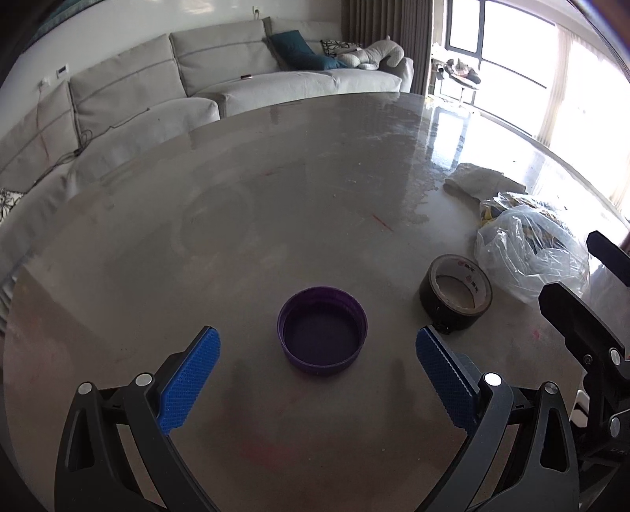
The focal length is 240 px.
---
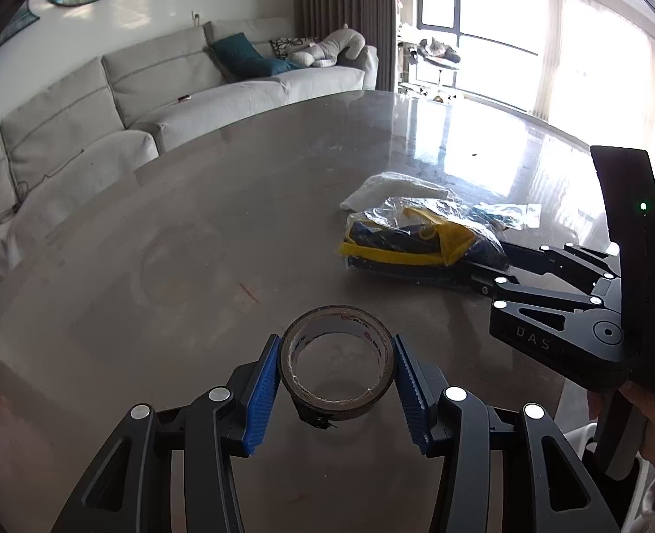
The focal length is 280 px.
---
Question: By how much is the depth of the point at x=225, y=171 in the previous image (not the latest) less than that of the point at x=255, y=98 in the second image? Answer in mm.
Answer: 849 millimetres

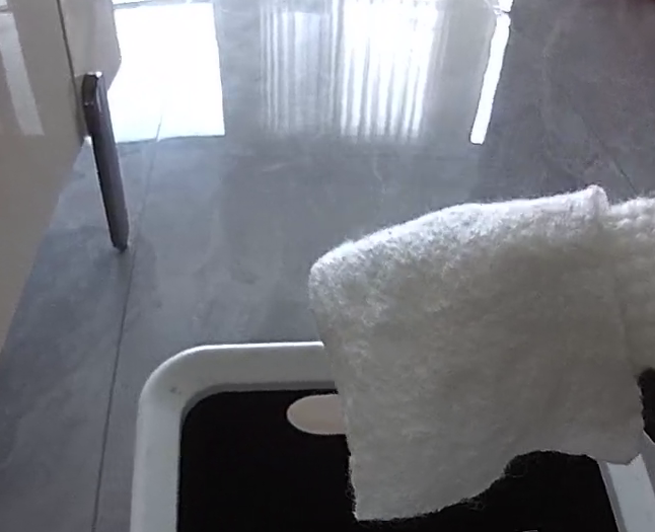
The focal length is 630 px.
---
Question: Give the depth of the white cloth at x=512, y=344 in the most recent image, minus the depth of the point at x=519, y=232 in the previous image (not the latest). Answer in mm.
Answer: -137 millimetres

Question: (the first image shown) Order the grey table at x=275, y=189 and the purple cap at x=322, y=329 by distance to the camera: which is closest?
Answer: the purple cap

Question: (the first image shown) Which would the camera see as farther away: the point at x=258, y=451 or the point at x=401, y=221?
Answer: the point at x=401, y=221

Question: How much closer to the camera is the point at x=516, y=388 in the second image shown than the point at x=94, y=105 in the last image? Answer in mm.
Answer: 419 millimetres

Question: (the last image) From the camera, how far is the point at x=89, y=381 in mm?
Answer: 554 millimetres

